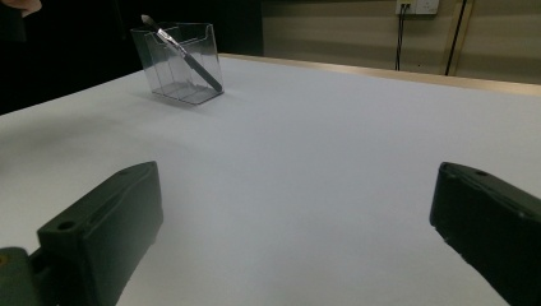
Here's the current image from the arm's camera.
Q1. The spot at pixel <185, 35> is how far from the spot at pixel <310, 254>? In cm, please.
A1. Approximately 38.0cm.

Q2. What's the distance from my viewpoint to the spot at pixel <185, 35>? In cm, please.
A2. Approximately 42.3cm.

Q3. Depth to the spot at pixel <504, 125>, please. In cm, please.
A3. Approximately 27.6cm.

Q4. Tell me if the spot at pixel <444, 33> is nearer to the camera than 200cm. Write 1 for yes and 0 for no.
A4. 1

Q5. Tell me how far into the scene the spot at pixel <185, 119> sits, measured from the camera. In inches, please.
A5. Approximately 14.5in.

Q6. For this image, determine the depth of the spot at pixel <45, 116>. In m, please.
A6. Approximately 0.430m.

